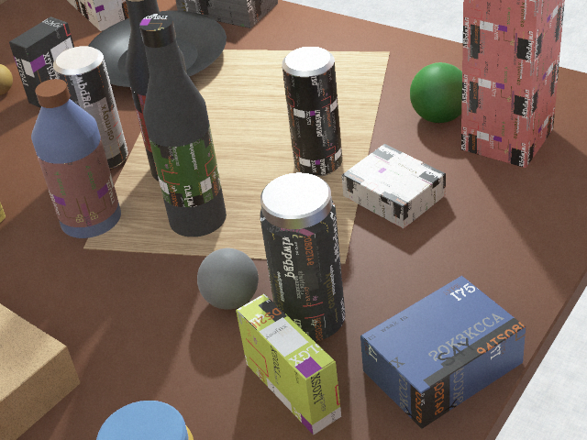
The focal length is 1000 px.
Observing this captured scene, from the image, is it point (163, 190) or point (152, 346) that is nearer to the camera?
point (152, 346)

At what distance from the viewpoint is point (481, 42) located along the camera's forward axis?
97.9 centimetres

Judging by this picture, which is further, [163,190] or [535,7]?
[163,190]

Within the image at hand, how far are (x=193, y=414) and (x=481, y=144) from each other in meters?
0.433

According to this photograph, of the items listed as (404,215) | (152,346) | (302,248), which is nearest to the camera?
(302,248)

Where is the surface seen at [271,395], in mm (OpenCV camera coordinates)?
(-19, 150, 852)

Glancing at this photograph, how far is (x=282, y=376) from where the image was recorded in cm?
81.3

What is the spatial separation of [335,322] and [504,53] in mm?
317

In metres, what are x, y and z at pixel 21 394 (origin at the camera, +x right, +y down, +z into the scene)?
(-0.226, 0.145, 0.827)

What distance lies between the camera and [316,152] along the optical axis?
3.416ft

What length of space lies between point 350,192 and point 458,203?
0.110m

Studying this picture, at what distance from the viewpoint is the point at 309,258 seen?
0.819 metres

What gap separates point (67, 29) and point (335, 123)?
0.382 metres

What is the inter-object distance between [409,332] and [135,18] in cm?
40.6

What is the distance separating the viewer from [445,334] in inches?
32.39

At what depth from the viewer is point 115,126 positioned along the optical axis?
1086mm

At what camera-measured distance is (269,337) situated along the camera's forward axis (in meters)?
0.806

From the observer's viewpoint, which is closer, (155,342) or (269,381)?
(269,381)

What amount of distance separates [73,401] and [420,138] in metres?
0.476

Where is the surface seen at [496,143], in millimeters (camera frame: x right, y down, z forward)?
(213, -80, 1047)

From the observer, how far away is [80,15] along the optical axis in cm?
139.3

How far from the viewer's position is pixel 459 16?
257.8 cm

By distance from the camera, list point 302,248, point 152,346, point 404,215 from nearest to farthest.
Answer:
point 302,248, point 152,346, point 404,215
